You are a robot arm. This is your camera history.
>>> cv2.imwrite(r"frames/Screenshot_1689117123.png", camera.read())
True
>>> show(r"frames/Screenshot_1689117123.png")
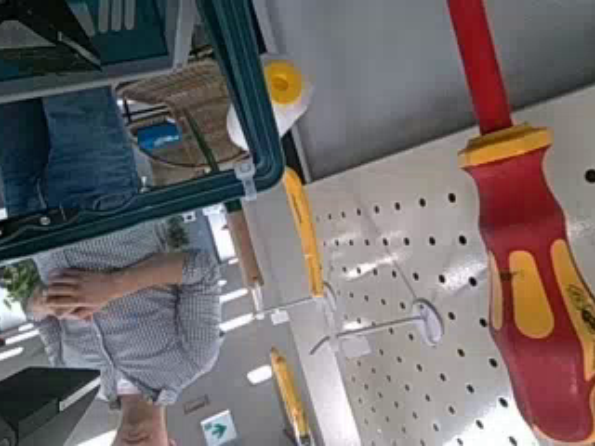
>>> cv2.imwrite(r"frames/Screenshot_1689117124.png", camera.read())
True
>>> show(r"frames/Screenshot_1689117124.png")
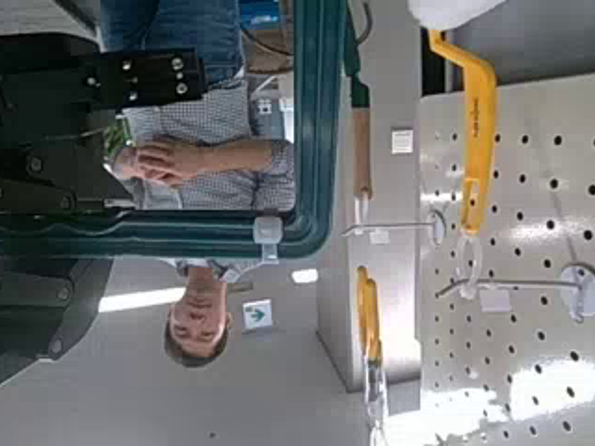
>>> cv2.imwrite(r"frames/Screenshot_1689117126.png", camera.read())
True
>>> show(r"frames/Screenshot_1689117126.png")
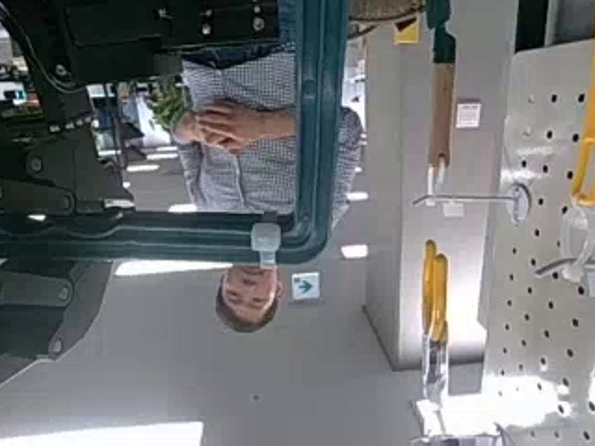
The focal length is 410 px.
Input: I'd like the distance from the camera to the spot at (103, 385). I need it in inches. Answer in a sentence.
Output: Seen from the camera, the spot at (103, 385) lies at a depth of 100.2 inches.
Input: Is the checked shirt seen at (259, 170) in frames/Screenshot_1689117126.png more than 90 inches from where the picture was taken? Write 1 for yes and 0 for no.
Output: 0
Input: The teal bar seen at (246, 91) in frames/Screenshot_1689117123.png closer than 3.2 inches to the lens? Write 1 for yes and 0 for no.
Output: 0
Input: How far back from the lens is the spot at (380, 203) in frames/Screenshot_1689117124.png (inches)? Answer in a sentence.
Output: The spot at (380, 203) in frames/Screenshot_1689117124.png lies at roughly 91.5 inches from the camera.
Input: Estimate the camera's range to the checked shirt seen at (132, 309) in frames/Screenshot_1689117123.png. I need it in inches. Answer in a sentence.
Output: The z-distance from the camera to the checked shirt seen at (132, 309) in frames/Screenshot_1689117123.png is 35.0 inches.
